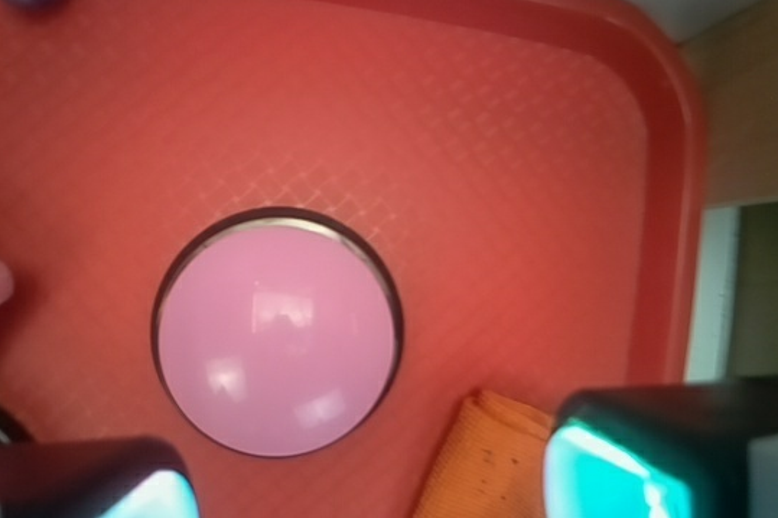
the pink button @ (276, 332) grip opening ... 77 millimetres.
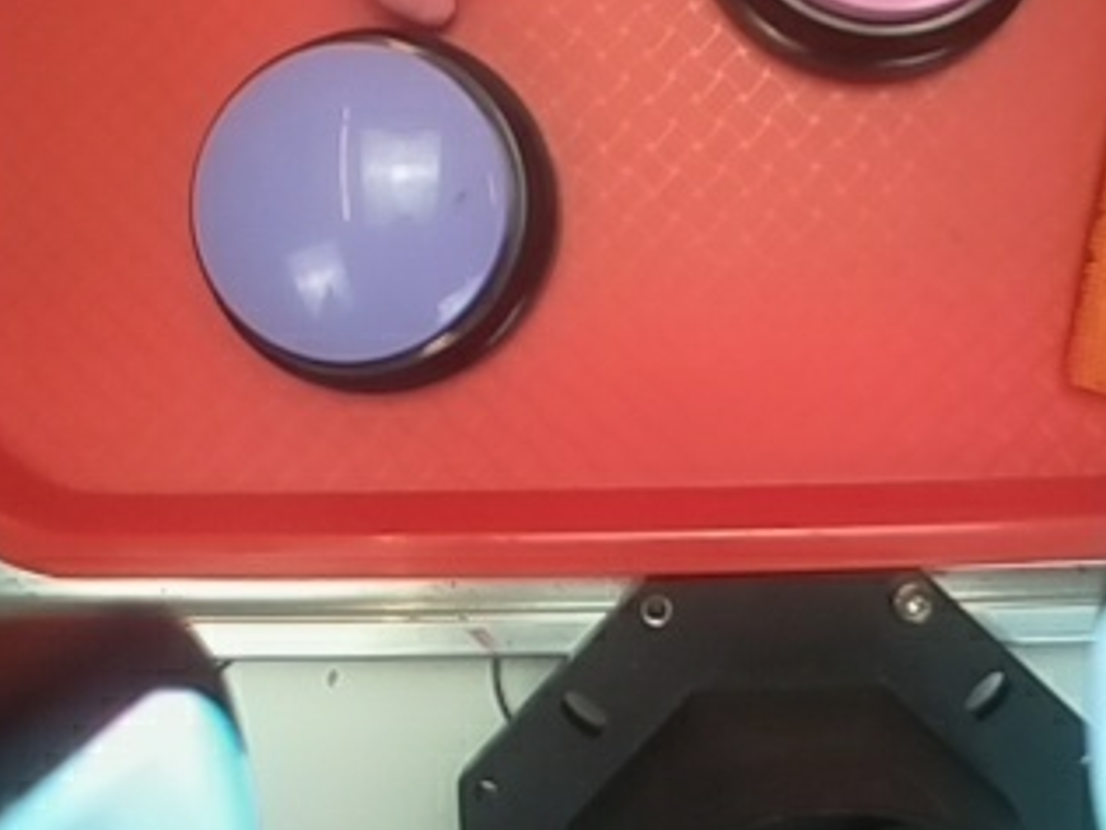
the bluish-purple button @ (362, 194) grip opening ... 81 millimetres.
